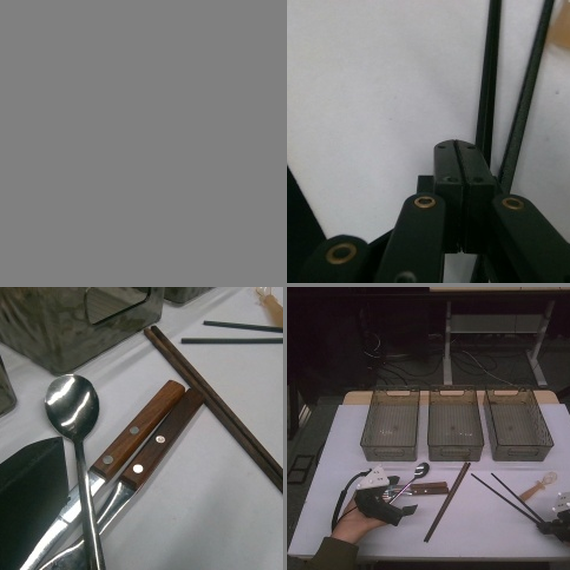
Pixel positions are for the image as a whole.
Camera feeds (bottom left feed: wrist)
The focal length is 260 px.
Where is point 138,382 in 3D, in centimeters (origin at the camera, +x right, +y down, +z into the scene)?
(-0.2, -3.8, 21.7)

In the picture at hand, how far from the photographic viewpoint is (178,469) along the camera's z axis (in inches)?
6.45

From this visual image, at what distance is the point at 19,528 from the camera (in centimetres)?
6.6

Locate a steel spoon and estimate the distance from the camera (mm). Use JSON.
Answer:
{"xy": [71, 405], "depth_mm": 179}

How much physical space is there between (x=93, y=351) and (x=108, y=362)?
1.6cm

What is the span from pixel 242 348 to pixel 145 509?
21.0cm

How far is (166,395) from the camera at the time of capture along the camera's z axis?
19.2cm

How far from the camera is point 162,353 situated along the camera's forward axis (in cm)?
24.7

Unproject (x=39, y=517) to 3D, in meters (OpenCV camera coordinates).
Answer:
(-0.028, 0.025, 0.074)

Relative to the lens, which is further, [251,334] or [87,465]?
[251,334]

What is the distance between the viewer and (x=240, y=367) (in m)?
0.243

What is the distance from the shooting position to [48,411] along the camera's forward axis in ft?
0.583

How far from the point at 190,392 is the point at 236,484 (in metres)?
0.079

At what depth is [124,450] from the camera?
0.160 meters

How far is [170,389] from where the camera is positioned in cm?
19.6

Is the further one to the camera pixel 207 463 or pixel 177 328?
pixel 177 328

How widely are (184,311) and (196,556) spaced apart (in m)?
0.284

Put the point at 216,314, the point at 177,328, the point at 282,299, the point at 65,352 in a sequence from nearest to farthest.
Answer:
1. the point at 65,352
2. the point at 177,328
3. the point at 216,314
4. the point at 282,299
